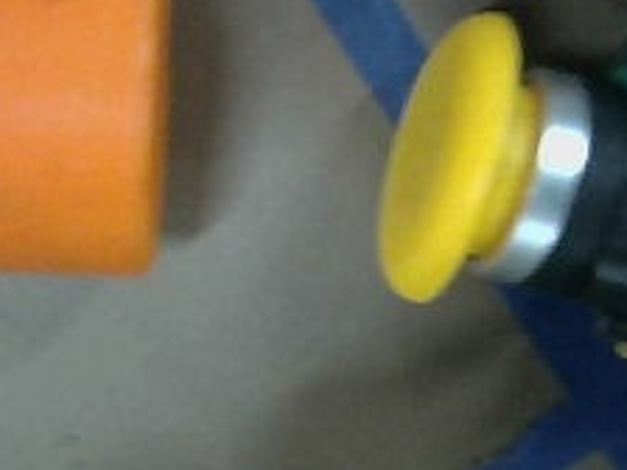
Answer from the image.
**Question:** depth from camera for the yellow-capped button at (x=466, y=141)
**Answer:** about 17.4 centimetres

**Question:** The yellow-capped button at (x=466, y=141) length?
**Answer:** about 4.1 centimetres

